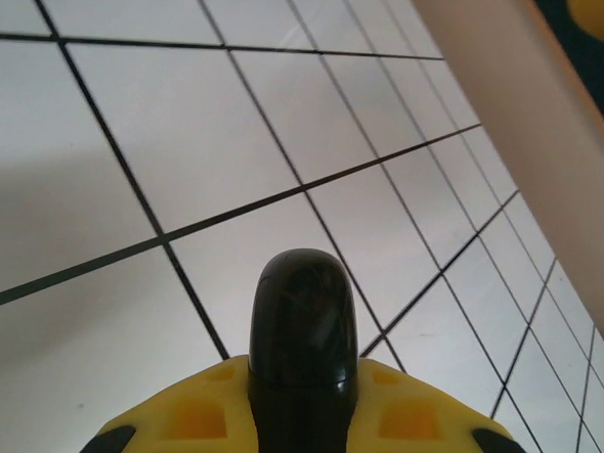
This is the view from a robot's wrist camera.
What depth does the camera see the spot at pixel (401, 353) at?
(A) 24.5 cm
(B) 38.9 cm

A

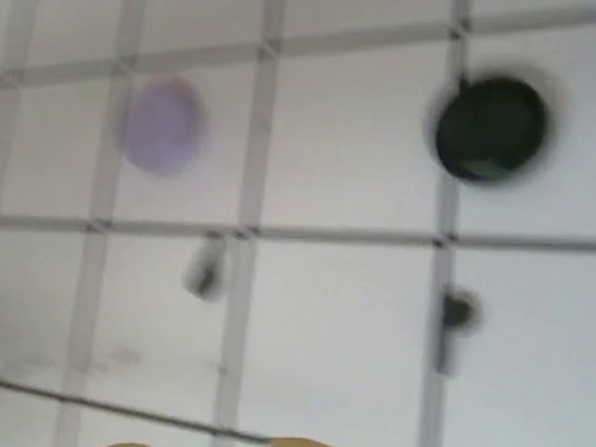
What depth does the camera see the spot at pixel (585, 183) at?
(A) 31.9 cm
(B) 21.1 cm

A

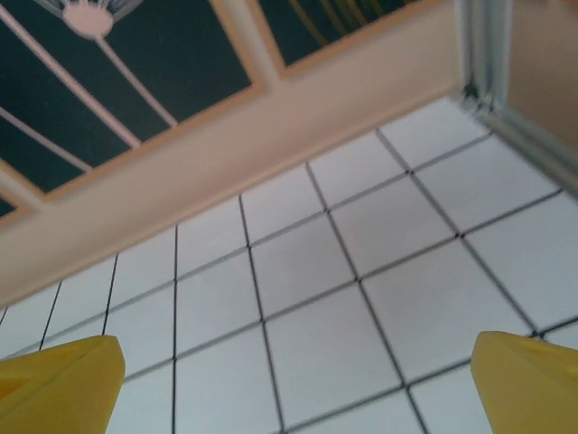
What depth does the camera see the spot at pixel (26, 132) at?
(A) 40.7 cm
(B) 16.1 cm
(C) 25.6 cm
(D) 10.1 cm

A

